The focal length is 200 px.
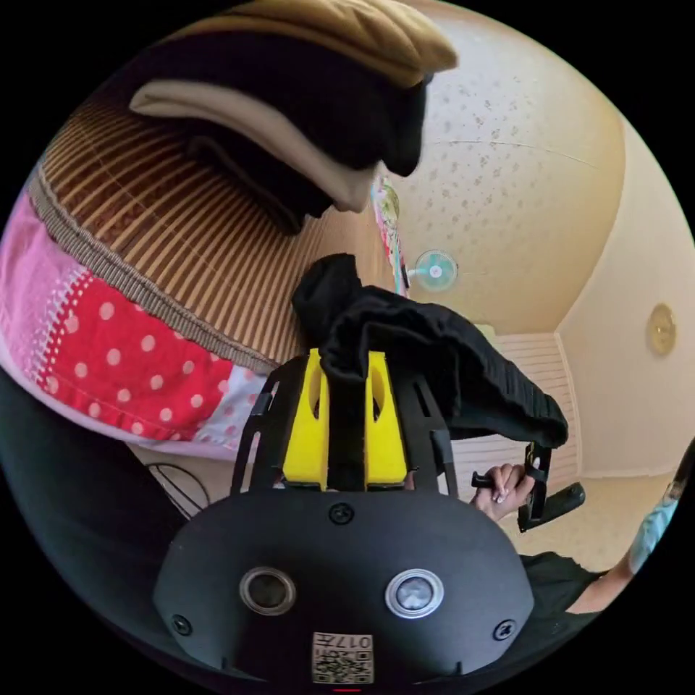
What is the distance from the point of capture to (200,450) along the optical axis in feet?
0.482

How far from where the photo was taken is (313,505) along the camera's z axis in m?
0.047

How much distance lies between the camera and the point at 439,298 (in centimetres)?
202.8

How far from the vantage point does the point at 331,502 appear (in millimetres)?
48

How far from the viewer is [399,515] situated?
0.045m

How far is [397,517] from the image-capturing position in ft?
0.146

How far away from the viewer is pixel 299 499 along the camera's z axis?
0.049m

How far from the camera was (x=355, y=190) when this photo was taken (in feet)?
0.538
